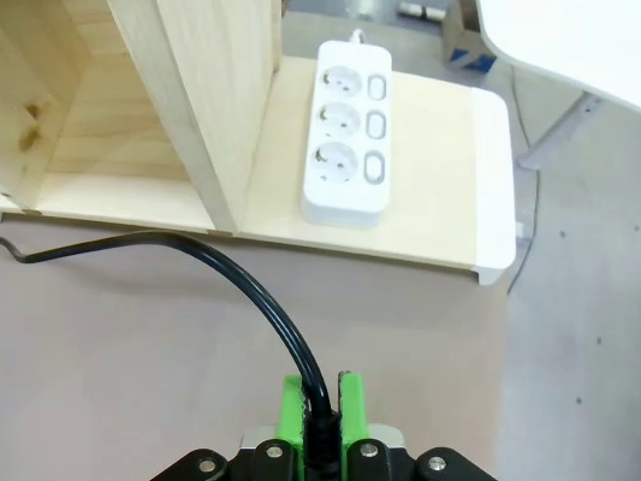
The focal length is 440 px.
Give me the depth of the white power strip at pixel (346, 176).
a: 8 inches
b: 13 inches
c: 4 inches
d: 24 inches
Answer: b
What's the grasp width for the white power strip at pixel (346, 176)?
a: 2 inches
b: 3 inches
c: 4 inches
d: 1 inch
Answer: b
